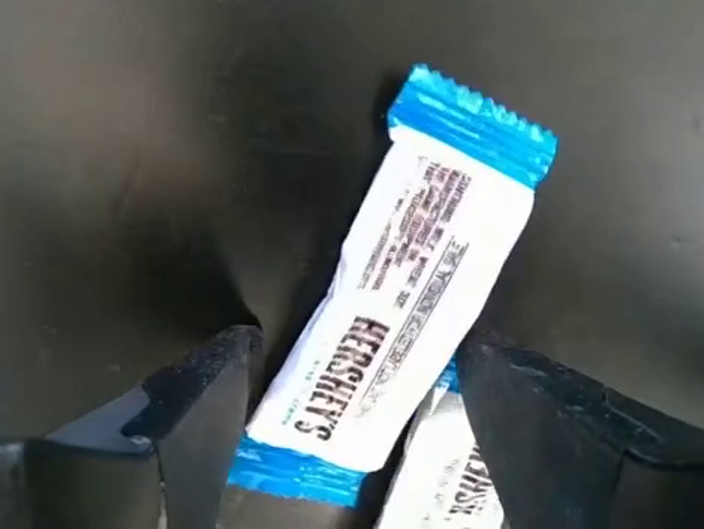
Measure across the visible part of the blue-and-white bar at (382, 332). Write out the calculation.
Physical size ~ 8.9 cm
Edges: (308, 498), (488, 98)
Size in pixels = sqrt((488 - 308)**2 + (498 - 98)**2) = 439 px
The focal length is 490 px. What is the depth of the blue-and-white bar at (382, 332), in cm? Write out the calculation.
Distance from the camera = focal length * physical size / size in pixels = 490 * 8.9 / 439 = 9.9 cm
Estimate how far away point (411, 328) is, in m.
0.09
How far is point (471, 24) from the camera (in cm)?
8.6
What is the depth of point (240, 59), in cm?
8.4
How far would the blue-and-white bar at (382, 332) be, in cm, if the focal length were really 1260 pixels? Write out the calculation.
Distance from the camera = focal length * physical size / size in pixels = 1260 * 8.9 / 439 = 25.5 cm
